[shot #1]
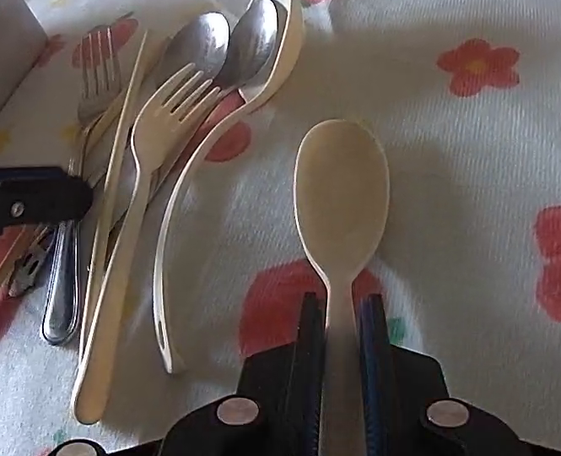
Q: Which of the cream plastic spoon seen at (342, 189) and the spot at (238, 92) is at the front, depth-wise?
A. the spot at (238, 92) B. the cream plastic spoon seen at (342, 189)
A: B.
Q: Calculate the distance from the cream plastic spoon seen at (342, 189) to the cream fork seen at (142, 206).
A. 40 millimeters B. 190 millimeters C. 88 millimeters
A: C.
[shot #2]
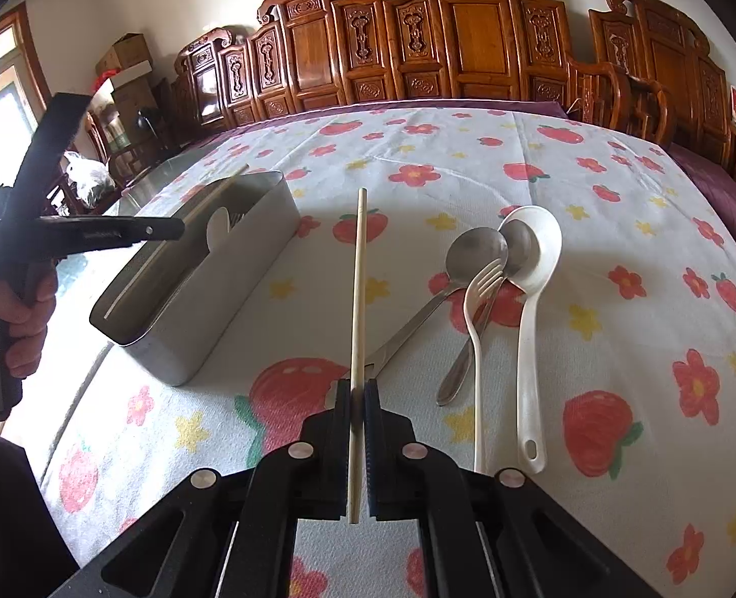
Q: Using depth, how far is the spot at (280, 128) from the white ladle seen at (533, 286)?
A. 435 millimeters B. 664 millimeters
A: B.
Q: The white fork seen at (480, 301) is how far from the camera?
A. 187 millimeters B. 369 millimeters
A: A.
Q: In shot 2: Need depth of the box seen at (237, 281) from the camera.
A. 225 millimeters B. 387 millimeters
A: A.
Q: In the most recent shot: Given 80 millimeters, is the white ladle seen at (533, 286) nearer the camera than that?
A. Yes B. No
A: B.
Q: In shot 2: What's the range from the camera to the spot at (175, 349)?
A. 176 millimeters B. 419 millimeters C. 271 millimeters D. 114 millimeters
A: A.
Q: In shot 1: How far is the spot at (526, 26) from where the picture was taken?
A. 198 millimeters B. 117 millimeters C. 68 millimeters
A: A.
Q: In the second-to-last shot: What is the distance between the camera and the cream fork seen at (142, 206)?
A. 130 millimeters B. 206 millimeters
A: B.
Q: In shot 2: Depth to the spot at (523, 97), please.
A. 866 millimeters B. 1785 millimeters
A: A.
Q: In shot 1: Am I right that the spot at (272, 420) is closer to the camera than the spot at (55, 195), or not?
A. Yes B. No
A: A.
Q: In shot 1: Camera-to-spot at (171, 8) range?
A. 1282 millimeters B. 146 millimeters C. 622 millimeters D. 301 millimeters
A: D.
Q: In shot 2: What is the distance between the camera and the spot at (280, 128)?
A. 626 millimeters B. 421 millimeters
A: A.
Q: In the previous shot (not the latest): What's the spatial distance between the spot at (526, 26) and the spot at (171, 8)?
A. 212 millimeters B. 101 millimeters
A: A.
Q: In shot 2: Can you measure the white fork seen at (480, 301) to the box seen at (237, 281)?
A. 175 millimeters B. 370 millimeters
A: A.
